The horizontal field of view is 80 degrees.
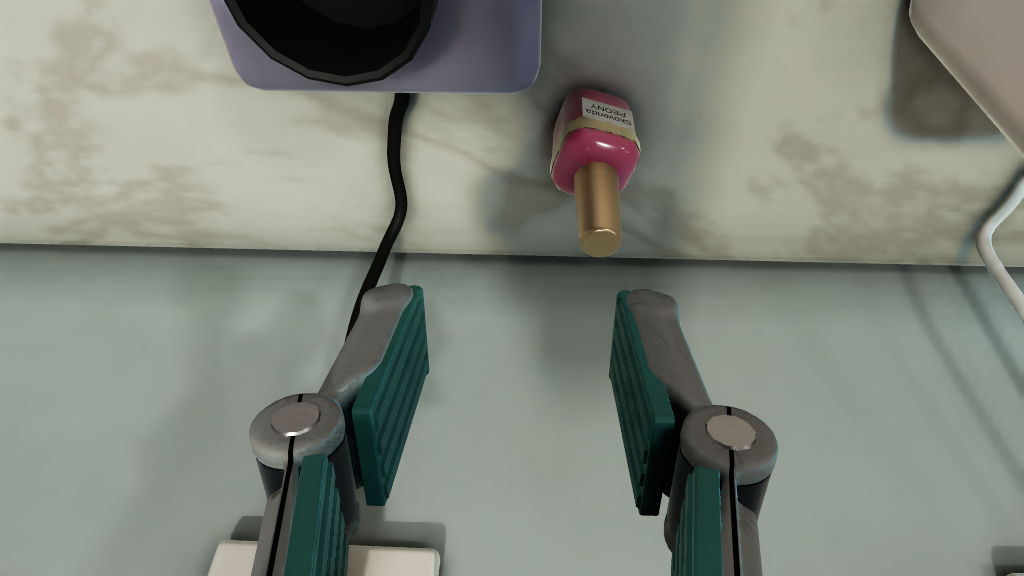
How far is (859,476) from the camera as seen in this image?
25.5 cm

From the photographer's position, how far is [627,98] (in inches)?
10.37

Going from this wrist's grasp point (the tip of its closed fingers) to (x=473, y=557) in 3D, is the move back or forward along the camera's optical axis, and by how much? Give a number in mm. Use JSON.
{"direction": "forward", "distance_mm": 99}

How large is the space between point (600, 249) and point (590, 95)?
7.5 centimetres

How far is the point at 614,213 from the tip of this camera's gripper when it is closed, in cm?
10.2

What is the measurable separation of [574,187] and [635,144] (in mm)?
30

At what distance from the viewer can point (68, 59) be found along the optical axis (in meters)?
0.262

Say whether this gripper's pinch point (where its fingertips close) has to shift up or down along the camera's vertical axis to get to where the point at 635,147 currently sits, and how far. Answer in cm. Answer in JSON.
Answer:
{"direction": "up", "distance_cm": 7.2}

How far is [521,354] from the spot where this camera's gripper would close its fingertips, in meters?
0.164

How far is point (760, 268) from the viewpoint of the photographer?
335 mm

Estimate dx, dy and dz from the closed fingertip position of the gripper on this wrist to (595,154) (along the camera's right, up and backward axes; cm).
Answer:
(3.1, 6.9, -10.2)

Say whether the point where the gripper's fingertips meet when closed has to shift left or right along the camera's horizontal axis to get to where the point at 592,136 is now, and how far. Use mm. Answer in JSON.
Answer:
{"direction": "right", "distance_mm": 30}

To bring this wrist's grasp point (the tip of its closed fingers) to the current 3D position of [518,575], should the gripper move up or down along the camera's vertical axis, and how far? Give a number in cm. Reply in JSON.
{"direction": "down", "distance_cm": 9.1}

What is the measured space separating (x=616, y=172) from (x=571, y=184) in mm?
19

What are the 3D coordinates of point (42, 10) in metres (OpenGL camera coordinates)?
(-0.188, 0.111, -0.246)

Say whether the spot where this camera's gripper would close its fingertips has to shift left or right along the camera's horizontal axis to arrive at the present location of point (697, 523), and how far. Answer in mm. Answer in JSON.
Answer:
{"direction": "right", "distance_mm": 24}

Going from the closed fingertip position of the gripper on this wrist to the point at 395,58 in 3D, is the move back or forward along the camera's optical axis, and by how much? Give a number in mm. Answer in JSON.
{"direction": "forward", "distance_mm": 33}

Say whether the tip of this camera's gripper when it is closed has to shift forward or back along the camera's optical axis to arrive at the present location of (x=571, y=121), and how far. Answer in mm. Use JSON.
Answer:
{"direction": "forward", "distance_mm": 108}

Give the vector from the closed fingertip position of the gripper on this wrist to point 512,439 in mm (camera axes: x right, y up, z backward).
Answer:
(-1, -49, -132)

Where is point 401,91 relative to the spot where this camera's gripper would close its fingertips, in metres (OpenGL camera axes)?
(-0.041, 0.087, -0.085)
